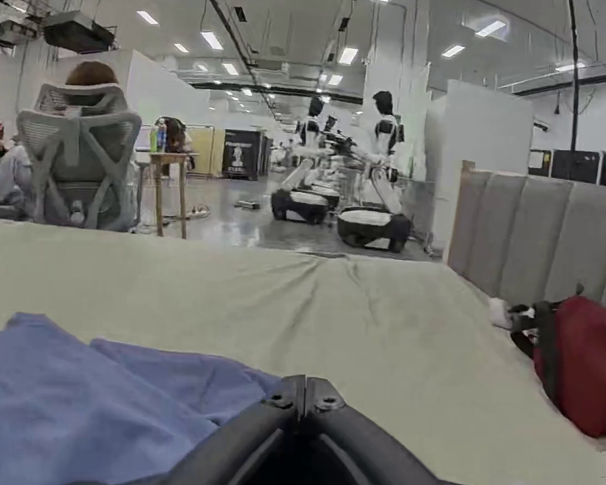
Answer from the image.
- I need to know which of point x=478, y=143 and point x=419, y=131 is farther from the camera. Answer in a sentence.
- Point x=419, y=131 is farther.
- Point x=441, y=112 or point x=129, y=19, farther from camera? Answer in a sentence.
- Point x=129, y=19 is farther.
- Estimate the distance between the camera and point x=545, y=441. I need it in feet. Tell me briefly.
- 0.9 feet from the camera.
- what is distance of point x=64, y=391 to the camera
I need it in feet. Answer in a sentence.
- It's 1.0 feet away.
